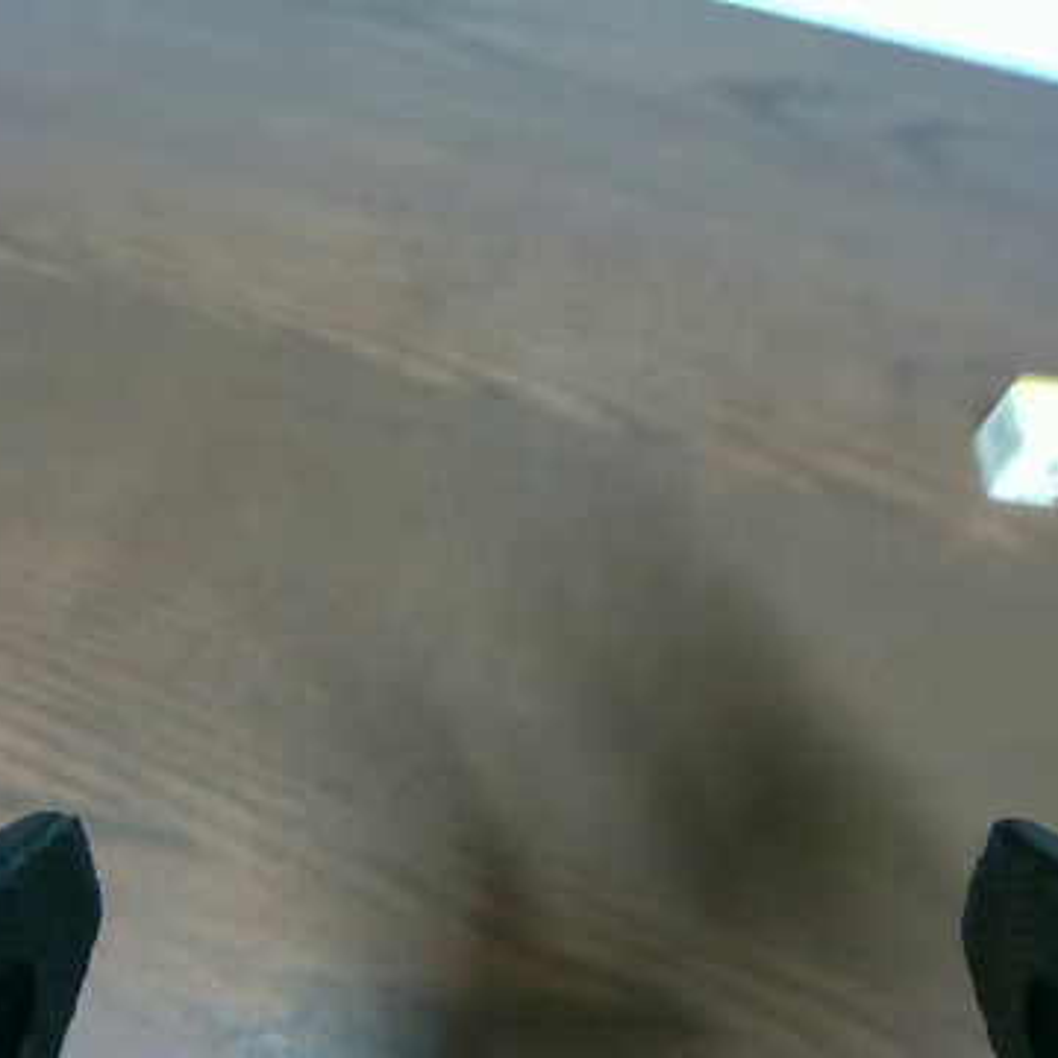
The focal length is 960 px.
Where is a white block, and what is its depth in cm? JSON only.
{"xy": [1050, 439], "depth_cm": 32.4}
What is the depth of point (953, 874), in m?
0.264
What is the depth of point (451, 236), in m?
0.401
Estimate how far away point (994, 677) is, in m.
0.301
